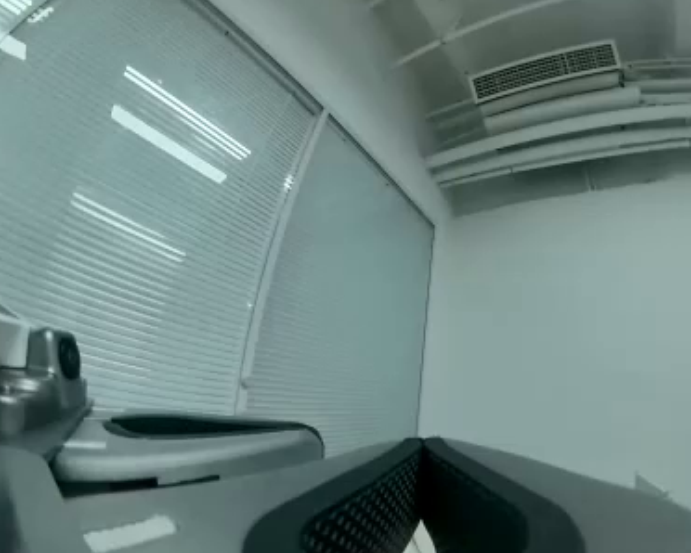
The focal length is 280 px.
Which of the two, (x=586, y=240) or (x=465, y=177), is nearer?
(x=586, y=240)

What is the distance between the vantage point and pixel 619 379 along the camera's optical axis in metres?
0.913

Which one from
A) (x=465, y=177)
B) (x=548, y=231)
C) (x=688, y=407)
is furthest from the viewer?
(x=465, y=177)

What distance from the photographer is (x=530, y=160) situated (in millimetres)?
1439

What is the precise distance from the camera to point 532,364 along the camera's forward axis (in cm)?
129.3

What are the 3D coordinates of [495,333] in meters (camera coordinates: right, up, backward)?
(0.903, -0.345, -1.522)

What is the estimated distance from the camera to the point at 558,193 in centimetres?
150.6

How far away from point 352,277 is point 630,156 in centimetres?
199.2

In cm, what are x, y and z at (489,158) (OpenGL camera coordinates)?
(88.7, 79.8, -160.2)

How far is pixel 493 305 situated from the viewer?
1.595 metres

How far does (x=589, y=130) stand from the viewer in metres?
1.159

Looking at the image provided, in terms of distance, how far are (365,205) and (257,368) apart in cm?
89.7

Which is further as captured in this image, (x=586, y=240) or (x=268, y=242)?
(x=586, y=240)

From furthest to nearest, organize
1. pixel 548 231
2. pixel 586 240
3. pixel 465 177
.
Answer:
pixel 465 177 → pixel 548 231 → pixel 586 240

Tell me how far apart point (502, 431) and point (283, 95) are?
6.591ft

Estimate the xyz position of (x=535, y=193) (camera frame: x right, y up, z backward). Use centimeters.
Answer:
(128.2, 62.1, -162.8)

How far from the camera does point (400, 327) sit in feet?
4.798

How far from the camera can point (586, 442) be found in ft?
3.041

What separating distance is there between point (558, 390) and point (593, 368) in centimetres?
23.3

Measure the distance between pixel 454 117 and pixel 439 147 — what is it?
0.262 metres

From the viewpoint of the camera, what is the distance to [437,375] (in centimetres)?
161.9

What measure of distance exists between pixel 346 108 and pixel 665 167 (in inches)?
78.64

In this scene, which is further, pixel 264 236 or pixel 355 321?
pixel 355 321
